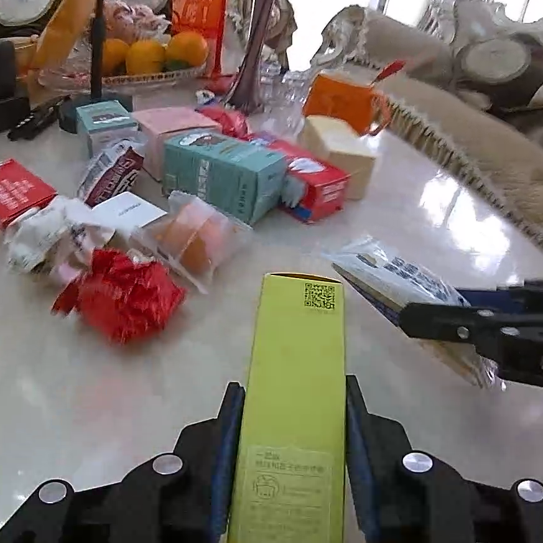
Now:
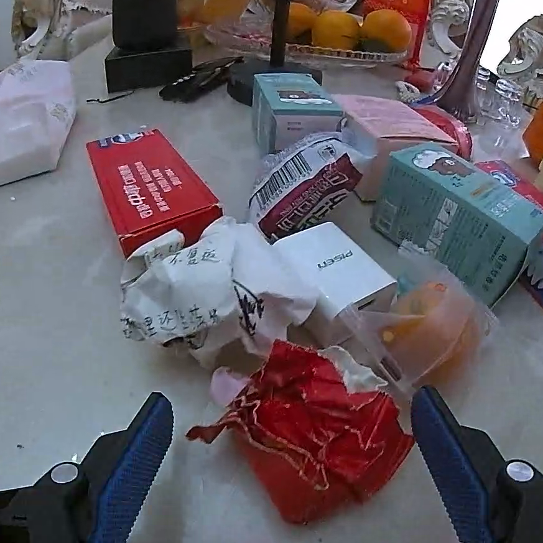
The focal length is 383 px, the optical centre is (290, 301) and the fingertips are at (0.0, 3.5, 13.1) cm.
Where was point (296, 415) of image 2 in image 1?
[107, 280]
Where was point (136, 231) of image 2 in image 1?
[9, 216]
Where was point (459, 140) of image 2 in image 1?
[233, 124]
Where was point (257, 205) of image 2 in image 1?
[82, 192]
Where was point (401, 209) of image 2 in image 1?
[177, 176]
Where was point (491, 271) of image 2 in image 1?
[240, 198]
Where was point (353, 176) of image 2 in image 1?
[138, 160]
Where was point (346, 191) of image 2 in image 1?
[136, 171]
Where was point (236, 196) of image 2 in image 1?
[69, 189]
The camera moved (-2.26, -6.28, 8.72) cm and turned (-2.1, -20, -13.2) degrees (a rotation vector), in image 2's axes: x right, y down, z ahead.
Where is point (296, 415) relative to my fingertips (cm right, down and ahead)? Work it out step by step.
In image 1: (107, 280)
Lens distortion: large, but it has little effect on this depth
Without the rotation = (107, 280) rotated by (2.1, 20, 13.2) degrees = (261, 245)
Parallax in y = 245 - 415 = -170 px
Pixels from centre = 245 - 301 = -56 px
Depth = (focal length × move down - pixels from centre × move ahead) / parallax = (383 × (-6.28) - (-56) × 8.72) / (-170) = (-2405.24 - (-488.32)) / (-170) = -1916.92 / (-170) = 11.3 cm
Right of the camera = (x - centre x) × depth / focal length = (296 - 290) × 11.3 / 383 = 0.2 cm
Down from the camera = (y - centre y) × depth / focal length = (415 - 301) × 11.3 / 383 = 3.4 cm
From the fingertips = (right, down, depth) - fingertips = (0.2, 3.4, 11.3) - (0.0, 3.5, 13.1) = (0.2, -0.1, -1.8) cm
Between the fingers? yes
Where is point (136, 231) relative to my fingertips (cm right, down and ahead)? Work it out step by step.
In image 1: (9, 216)
Lens distortion: too large to triangulate
Depth ≈ 14.4 cm
Right of the camera ≈ -6.2 cm
Down from the camera ≈ -2.8 cm
From the fingertips = (right, down, depth) - fingertips = (-6.2, -2.8, 14.4) - (0.0, 3.5, 13.1) = (-6.2, -6.3, 1.3) cm
Between the fingers? no
